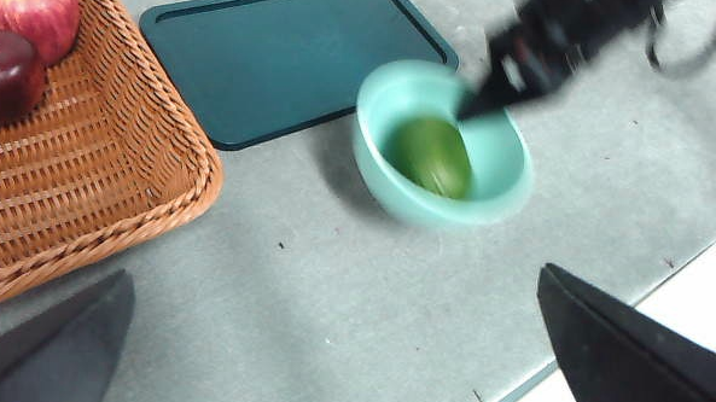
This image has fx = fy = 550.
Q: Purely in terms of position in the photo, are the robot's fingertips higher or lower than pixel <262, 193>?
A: Lower.
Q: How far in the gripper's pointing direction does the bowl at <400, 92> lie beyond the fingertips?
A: About 29.3 cm.
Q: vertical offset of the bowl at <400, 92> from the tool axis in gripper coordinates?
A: 3.1 cm down.
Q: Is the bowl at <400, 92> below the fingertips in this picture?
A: No.
